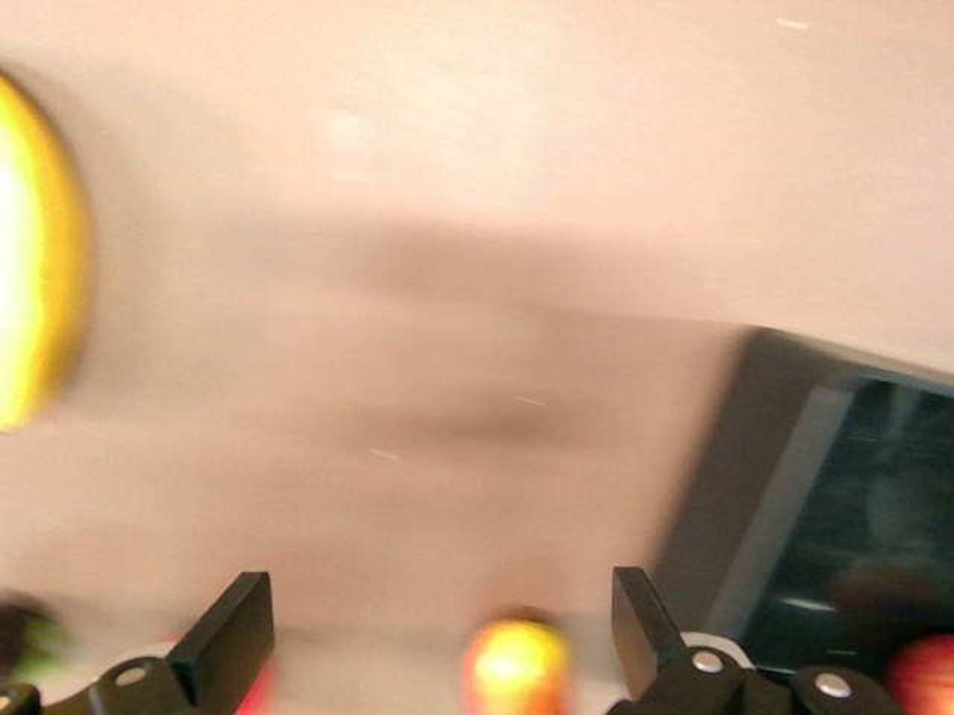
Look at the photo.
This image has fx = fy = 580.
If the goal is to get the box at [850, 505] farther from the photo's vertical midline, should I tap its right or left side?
Left.
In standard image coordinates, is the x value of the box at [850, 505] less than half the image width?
No.
